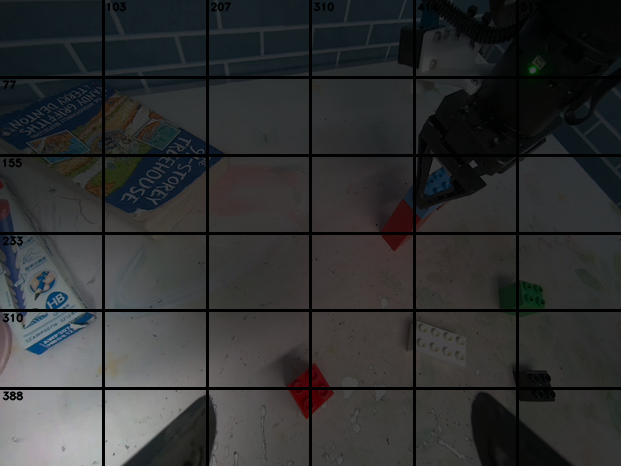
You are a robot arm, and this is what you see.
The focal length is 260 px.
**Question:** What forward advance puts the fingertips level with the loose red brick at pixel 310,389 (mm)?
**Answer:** 96mm

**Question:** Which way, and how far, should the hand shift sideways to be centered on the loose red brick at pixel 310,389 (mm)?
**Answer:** 30mm to the left

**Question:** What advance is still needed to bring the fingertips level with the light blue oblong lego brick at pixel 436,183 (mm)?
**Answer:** 189mm

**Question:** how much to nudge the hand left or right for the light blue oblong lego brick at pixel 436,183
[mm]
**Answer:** 90mm to the right

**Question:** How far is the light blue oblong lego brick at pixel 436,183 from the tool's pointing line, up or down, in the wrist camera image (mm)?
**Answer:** 27mm up

